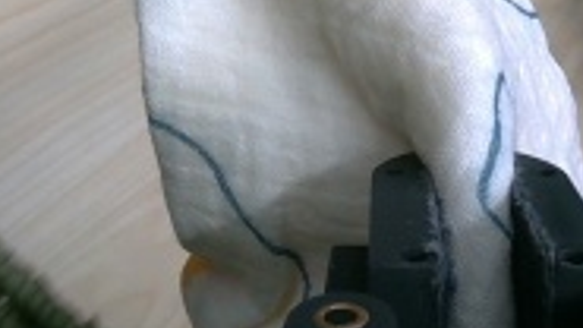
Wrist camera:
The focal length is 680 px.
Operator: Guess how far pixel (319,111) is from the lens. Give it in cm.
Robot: 10.5 centimeters
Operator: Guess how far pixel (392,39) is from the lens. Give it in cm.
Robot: 9.1 centimeters
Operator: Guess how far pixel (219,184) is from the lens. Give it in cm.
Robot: 11.1 centimeters
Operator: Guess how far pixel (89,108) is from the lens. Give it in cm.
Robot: 31.7 centimeters
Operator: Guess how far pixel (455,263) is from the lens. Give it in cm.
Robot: 8.6 centimeters
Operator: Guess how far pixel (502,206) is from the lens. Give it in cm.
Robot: 8.6 centimeters
